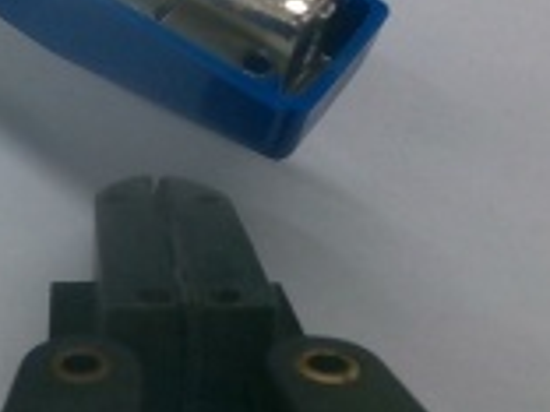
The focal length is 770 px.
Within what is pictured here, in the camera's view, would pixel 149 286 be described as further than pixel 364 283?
No

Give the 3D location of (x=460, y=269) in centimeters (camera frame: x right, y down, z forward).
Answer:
(2.7, 1.0, 12.9)

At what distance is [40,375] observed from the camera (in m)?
0.066

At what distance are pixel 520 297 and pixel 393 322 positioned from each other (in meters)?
0.021

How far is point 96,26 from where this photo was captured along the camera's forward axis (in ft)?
0.326

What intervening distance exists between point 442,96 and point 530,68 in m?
0.020

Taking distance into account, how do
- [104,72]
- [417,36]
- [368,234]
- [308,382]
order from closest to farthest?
1. [308,382]
2. [104,72]
3. [368,234]
4. [417,36]

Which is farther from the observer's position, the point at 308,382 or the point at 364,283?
the point at 364,283

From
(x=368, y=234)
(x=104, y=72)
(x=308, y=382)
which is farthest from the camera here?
(x=368, y=234)

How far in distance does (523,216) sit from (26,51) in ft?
0.287

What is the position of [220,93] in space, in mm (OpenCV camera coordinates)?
(-7, -14, 95)

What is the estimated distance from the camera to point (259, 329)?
75 mm

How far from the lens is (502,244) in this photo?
0.134 meters

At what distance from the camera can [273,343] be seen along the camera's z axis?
7.5cm

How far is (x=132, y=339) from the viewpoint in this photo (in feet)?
0.243

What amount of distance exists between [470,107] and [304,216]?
0.040 metres

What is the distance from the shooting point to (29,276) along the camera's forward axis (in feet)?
0.360

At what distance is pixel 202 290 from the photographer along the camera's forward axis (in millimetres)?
76

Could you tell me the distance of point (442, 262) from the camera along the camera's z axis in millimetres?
129

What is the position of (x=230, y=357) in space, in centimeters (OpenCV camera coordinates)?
(-0.4, 1.5, 7.5)

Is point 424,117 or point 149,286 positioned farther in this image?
point 424,117

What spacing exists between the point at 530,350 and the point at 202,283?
66mm

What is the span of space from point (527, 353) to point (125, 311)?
0.073 meters
